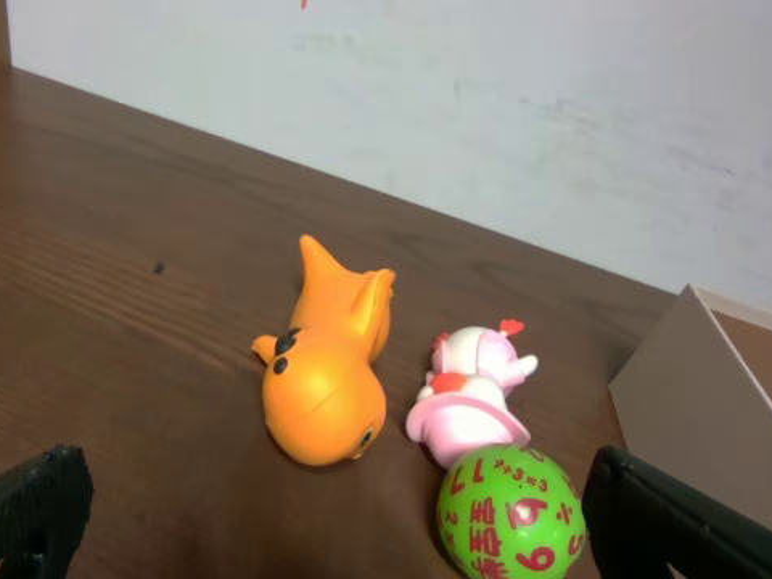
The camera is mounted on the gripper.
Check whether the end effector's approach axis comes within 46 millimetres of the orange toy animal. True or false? False.
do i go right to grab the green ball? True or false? True.
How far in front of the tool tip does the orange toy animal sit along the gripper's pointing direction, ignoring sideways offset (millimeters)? Measured along the approach axis, the fingertips are short of the orange toy animal by 136 millimetres.
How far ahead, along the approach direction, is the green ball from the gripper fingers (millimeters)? The approach depth from the fingertips to the green ball is about 88 millimetres.
